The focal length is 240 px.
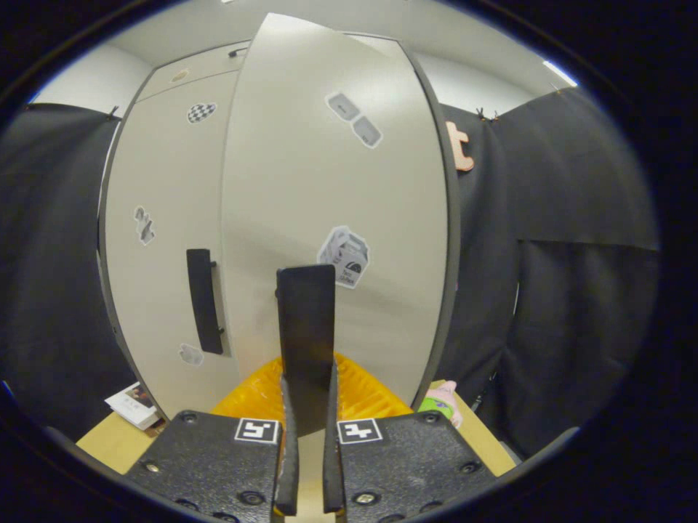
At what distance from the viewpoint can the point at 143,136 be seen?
7.92 inches

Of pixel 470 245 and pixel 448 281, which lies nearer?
pixel 448 281

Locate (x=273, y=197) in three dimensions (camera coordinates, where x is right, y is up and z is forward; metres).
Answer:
(-0.080, 0.079, 0.235)

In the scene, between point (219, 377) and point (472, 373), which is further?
point (472, 373)

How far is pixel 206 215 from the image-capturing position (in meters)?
0.235

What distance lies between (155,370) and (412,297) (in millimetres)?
434

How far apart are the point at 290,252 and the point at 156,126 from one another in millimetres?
322

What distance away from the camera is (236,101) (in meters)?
0.212

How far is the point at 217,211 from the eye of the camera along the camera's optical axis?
0.235 m

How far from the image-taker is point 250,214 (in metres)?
0.232

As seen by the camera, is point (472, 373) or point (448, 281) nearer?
point (448, 281)

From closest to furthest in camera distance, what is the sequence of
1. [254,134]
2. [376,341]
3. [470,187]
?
[254,134]
[376,341]
[470,187]

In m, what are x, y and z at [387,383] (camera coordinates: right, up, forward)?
(0.064, -0.199, 0.296)

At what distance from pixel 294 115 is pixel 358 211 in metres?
0.158

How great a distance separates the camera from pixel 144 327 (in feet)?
0.784

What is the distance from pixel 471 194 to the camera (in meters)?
0.850

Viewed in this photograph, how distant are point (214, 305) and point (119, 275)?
0.643 ft

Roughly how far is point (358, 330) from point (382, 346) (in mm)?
43

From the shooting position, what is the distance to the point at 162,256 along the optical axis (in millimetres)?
233

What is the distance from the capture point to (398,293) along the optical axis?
275 mm

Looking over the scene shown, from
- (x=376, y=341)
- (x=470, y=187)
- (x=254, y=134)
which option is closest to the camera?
(x=254, y=134)

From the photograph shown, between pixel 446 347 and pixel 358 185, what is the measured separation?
930 mm

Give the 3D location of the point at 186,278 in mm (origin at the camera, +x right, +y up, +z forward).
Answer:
(-204, -24, 242)
